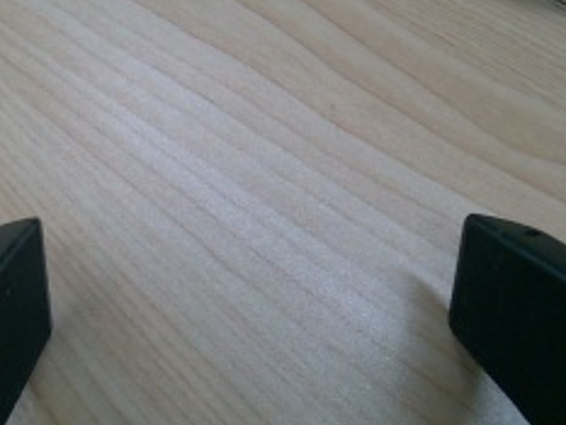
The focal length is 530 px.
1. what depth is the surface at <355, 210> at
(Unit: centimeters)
11.9 centimeters.
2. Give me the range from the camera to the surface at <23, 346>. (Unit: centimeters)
7.2 centimeters.
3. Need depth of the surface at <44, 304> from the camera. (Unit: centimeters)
8.2 centimeters.
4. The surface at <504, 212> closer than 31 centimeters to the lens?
Yes.
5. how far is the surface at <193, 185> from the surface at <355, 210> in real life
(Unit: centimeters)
3.6 centimeters.
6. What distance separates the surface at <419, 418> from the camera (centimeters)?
9.9 centimeters.
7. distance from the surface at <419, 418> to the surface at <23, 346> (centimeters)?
7.0 centimeters.
